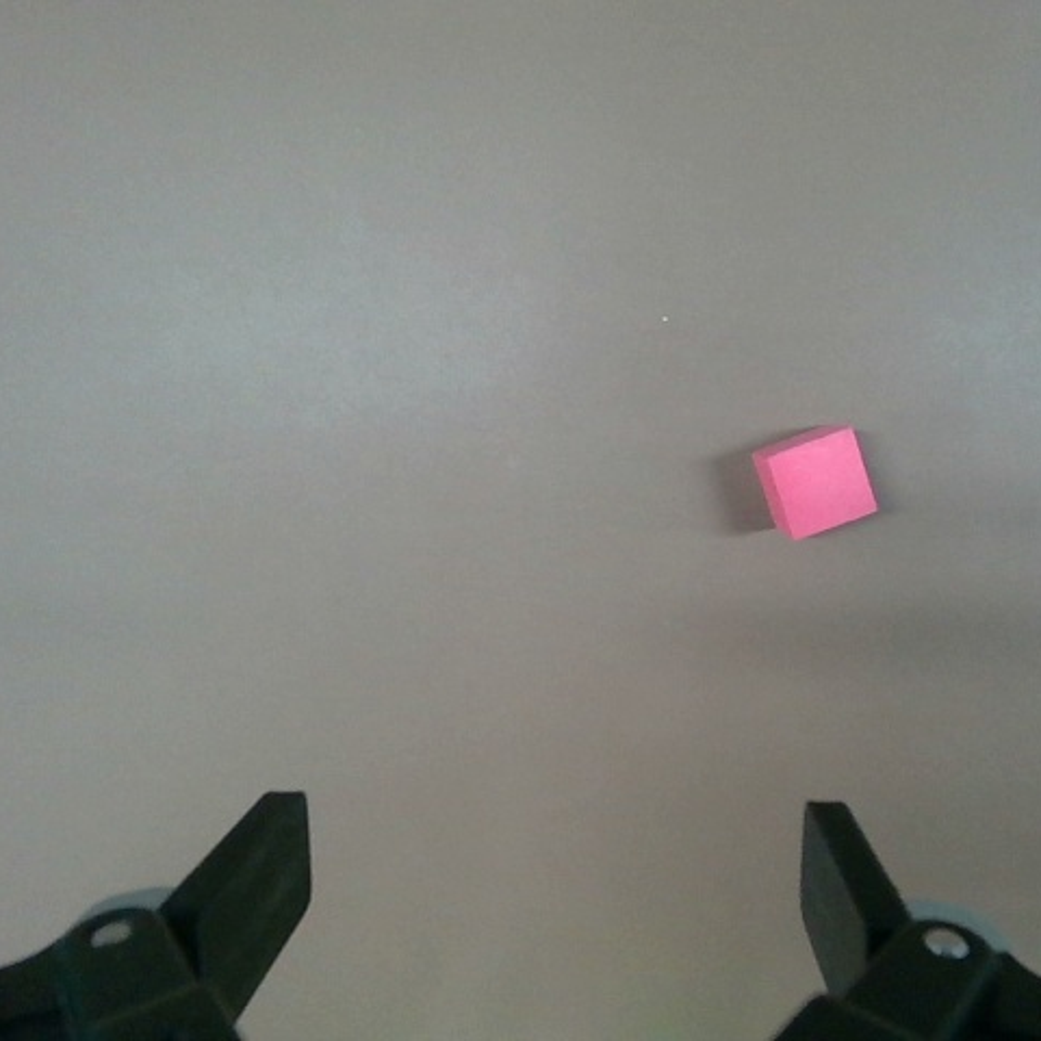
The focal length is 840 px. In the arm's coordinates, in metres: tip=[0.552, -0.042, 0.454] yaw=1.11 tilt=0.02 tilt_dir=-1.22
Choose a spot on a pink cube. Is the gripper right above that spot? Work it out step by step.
Pink cube: pixel (812, 471)
Where the gripper would land: (606, 549)
Gap right in the picture ≈ 0.137 m
Gap up in the picture ≈ 0.056 m
Picture right, in the arm's axes = (cos(yaw), sin(yaw)) = (cos(1.11), sin(1.11)) = (0.445, 0.896)
Picture up, in the arm's axes = (-sin(yaw), cos(yaw)) = (-0.896, 0.445)
Move = gap right × picture right + gap up × picture up = 0.137 × (0.445, 0.896) + 0.056 × (-0.896, 0.445) = (0.011, 0.148) m
Target = tip + move = (0.552, -0.042) + (0.011, 0.148) = (0.563, 0.106) m
Length of the move = √(0.011² + 0.148²) = 0.148 m
Lined up (within 0.02 m)? 0.148 ≥ 0.02, so no
